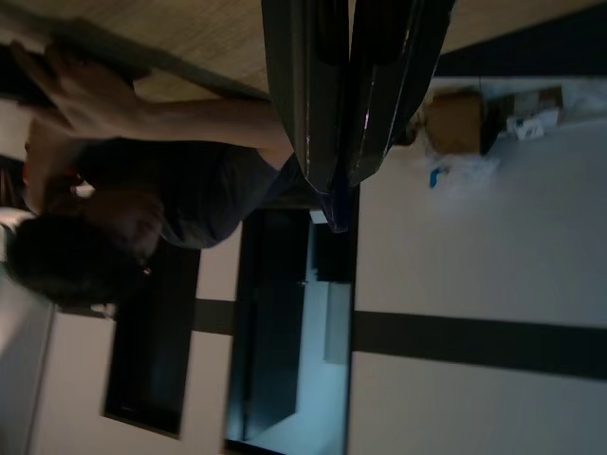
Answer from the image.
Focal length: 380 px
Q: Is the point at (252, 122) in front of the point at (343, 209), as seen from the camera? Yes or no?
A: No.
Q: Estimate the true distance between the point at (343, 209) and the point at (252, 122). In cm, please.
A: 47.6 centimetres.
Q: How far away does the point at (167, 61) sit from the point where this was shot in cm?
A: 46.0 centimetres.
